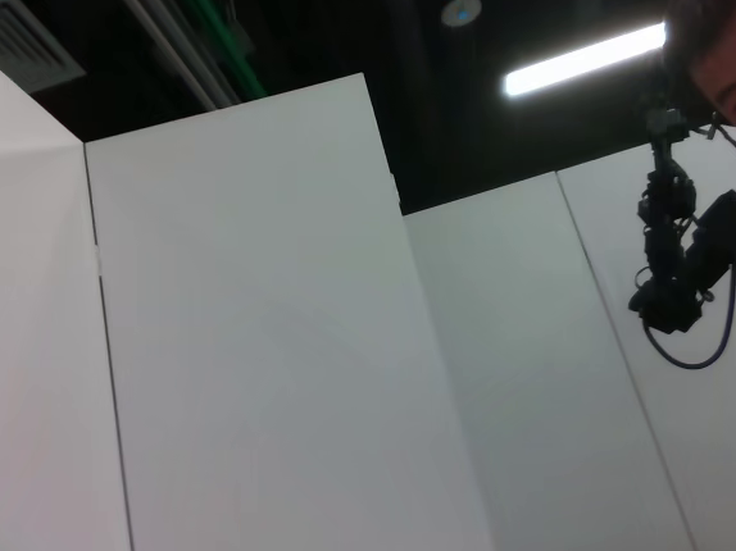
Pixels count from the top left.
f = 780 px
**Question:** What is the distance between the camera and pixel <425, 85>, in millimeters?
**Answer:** 4357mm

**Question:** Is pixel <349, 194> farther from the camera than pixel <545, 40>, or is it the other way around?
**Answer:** pixel <545, 40>

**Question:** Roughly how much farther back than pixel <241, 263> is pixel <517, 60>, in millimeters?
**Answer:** 3699mm

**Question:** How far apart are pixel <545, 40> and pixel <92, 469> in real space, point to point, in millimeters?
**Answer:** 4280mm

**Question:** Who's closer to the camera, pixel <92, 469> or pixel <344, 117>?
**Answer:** pixel <92, 469>

